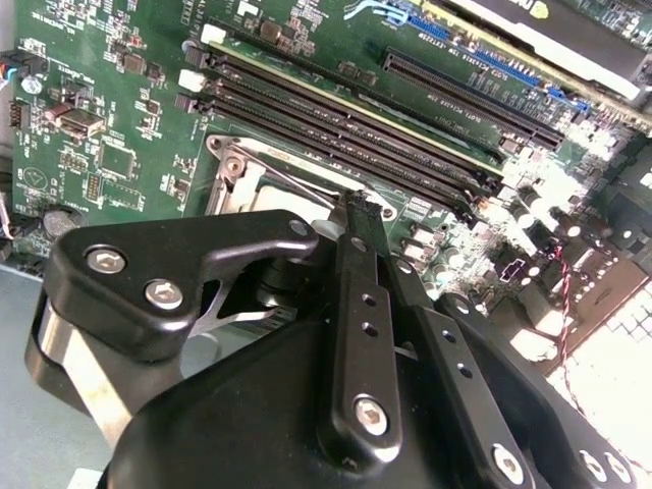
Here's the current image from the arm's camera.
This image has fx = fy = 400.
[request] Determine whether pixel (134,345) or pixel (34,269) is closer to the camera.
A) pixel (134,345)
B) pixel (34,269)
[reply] A
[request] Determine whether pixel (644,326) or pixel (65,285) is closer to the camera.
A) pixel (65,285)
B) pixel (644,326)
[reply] A
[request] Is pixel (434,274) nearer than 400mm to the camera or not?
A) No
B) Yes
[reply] B
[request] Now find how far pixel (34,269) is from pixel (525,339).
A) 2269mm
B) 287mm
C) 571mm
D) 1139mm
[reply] B
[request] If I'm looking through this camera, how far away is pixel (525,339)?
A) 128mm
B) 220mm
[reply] B
